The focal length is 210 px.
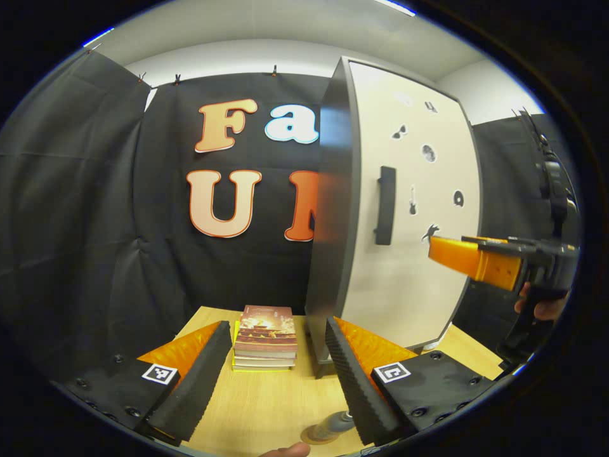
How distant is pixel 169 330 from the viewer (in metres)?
0.78

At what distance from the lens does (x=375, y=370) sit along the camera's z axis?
70 mm

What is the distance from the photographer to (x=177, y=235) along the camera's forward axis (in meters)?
0.78

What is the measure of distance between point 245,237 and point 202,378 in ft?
2.52

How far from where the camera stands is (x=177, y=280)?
0.84 meters

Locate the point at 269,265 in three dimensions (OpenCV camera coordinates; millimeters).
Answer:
(-146, 177, 828)

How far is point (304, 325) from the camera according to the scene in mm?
759

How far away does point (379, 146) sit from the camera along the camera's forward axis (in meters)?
0.34

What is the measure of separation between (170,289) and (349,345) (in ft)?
3.37

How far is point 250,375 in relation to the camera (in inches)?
16.77

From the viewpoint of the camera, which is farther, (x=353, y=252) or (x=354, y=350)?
(x=353, y=252)

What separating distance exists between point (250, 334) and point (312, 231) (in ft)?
1.66

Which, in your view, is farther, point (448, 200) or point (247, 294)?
point (247, 294)

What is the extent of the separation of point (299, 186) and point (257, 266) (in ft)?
1.38

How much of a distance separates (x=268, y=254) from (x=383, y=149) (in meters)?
0.64

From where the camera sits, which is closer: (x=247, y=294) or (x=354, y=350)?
(x=354, y=350)

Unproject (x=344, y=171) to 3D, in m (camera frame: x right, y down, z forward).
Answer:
(0.086, -0.134, 0.400)

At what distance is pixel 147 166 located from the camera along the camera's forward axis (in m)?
0.67

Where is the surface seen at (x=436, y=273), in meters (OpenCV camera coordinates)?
(0.317, 0.117, 0.397)

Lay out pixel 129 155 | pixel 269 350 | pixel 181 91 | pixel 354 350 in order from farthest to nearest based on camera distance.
pixel 181 91, pixel 129 155, pixel 269 350, pixel 354 350

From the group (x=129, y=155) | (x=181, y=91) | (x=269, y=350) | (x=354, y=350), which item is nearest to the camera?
(x=354, y=350)

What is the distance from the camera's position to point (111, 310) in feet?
1.59

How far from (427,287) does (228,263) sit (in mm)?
743
